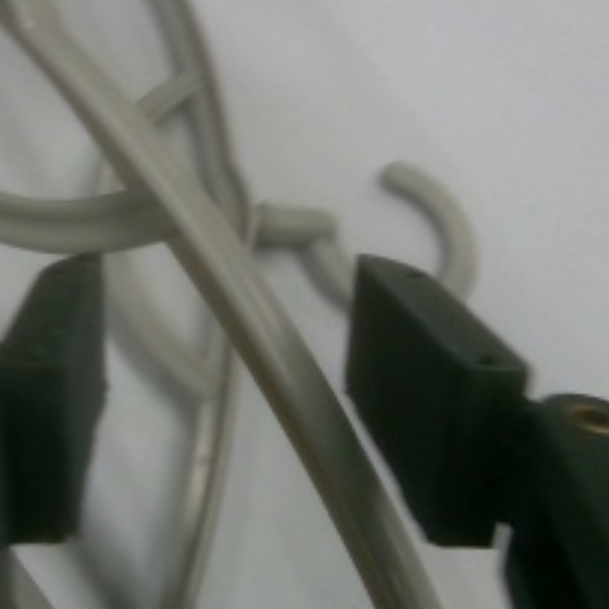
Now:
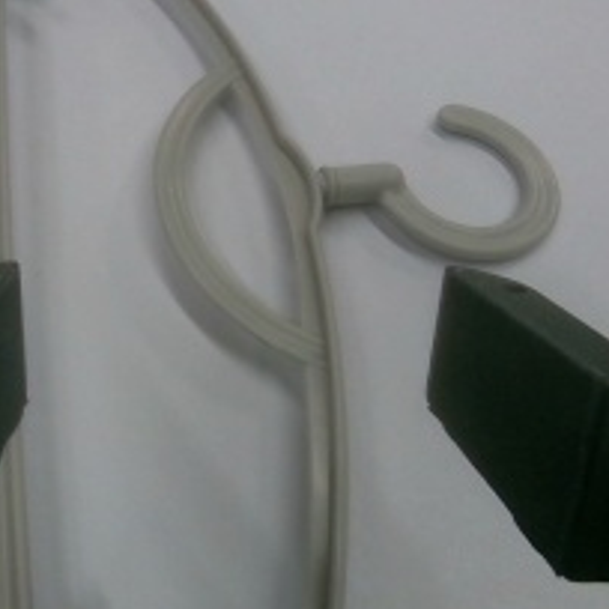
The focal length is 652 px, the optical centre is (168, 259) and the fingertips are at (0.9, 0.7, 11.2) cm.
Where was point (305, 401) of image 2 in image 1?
[196, 436]
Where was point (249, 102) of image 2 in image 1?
[207, 118]
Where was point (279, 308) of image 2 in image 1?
[190, 337]
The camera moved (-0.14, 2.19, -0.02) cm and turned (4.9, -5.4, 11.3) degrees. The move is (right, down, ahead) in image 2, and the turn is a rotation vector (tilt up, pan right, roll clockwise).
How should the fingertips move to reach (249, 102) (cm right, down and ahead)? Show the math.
Same point in image 1: (207, 118)
Lens distortion: small
Without the rotation = (207, 118) rotated by (-4.9, 5.4, -11.3) degrees = (245, 163)
Disparity in y = 163 - 102 = 61 px
Pixels from centre = 163 - 259 = -96 px
Depth = (focal length × move down - pixels from centre × move ahead) / disparity = (652 × 2.19 - (-96) × (-0.02)) / 61 = (1427.88 - 1.92) / 61 = 1425.96 / 61 = 23.4 cm
Right of the camera = (x - centre x) × depth / focal length = (249 - 168) × 23.4 / 652 = 2.9 cm
Down from the camera = (y - centre y) × depth / focal length = (102 - 259) × 23.4 / 652 = -5.6 cm
From the fingertips = (right, down, depth) - fingertips = (2.9, -5.6, 23.4) - (0.9, 0.7, 11.2) = (2.0, -6.3, 12.2) cm
Between the fingers? no
